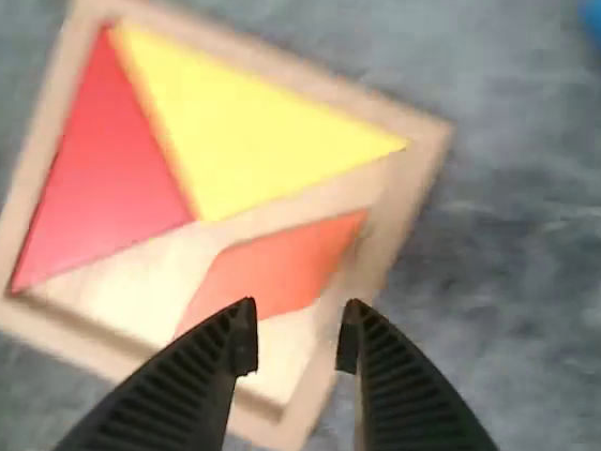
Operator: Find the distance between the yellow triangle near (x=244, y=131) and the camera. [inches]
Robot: The camera is separated from the yellow triangle near (x=244, y=131) by 6.1 inches.
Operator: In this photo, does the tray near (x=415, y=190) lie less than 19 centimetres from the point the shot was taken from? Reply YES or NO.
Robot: YES
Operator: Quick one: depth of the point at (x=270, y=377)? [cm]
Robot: The point at (x=270, y=377) sits 16.6 centimetres from the camera.
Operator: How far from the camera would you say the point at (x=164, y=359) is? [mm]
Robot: Relative to the camera, the point at (x=164, y=359) sits at a depth of 102 millimetres.
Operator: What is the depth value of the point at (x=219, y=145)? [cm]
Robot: Seen from the camera, the point at (x=219, y=145) lies at a depth of 15.6 centimetres.
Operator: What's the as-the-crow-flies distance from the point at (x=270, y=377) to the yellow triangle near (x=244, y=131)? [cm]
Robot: From the point at (x=270, y=377) to the yellow triangle near (x=244, y=131) it is 8.4 centimetres.
